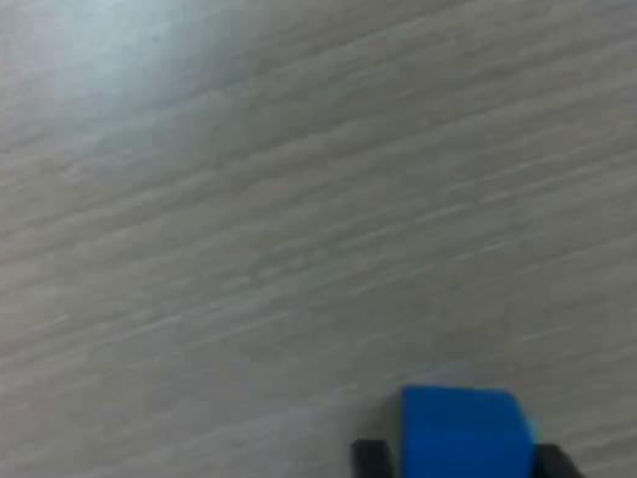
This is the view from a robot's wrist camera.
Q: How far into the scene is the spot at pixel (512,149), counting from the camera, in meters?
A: The camera is 0.167 m from the spot at pixel (512,149).
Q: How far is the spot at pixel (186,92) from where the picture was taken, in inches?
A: Its depth is about 6.7 in.
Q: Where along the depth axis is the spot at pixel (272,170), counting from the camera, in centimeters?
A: Close to 17.1 cm.
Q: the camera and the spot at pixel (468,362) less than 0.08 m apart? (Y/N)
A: N
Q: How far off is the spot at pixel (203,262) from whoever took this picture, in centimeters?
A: Its depth is about 17.5 cm.
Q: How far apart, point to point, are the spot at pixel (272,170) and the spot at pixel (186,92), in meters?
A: It comes to 0.026 m.
